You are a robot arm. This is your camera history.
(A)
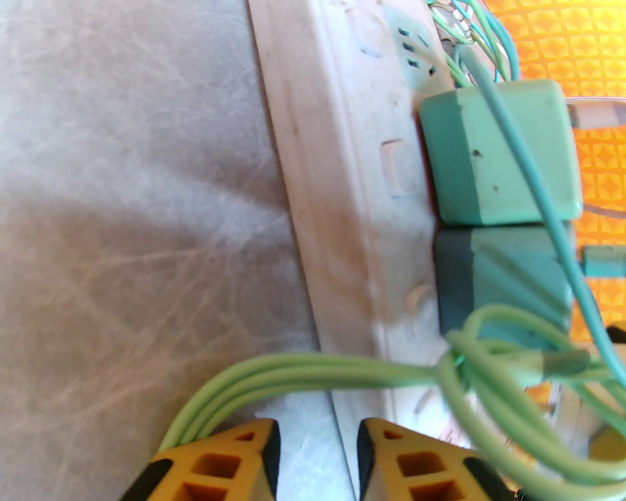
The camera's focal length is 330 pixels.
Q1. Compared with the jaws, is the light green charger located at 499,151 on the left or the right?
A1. right

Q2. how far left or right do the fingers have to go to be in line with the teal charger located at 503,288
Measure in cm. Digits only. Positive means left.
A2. -6.4

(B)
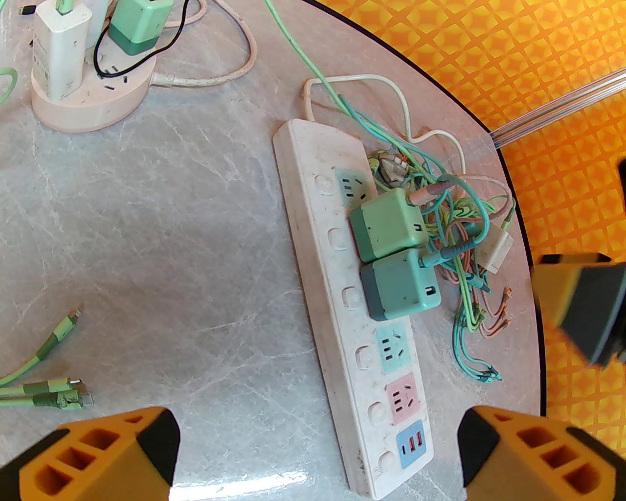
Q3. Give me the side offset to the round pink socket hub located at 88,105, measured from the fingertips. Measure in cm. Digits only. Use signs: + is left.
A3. 12.4

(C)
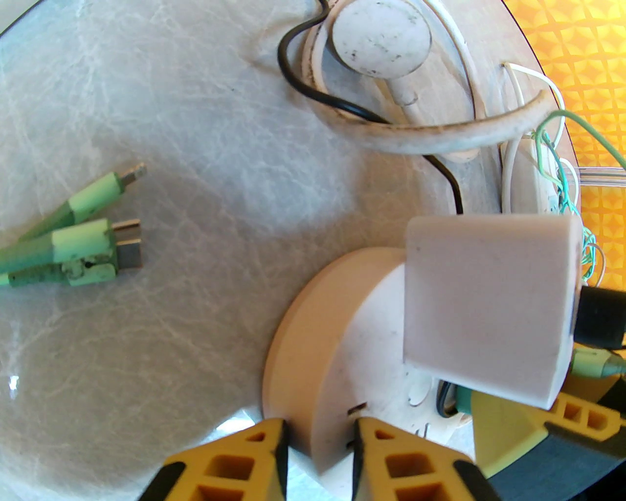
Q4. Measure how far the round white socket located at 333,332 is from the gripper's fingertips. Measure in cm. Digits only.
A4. 3.0

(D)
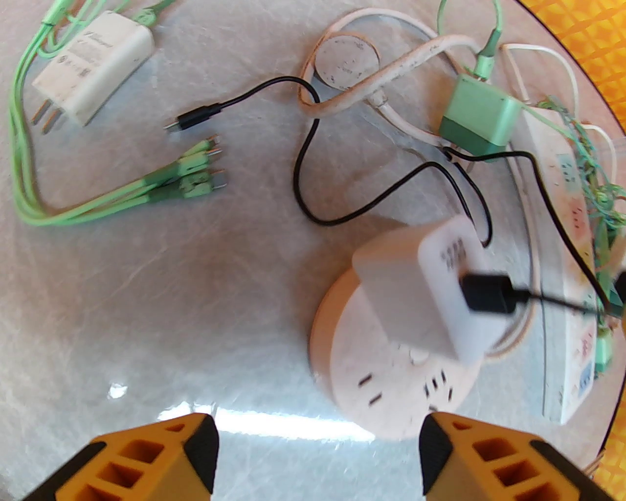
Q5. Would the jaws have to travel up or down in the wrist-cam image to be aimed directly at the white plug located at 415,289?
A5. up

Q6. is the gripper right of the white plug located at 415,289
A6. No.

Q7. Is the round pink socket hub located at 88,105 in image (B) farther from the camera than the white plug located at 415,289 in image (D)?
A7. Yes.

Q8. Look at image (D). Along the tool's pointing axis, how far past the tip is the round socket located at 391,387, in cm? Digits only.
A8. 4.3

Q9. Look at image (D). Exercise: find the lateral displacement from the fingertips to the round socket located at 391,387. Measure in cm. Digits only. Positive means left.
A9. -4.8

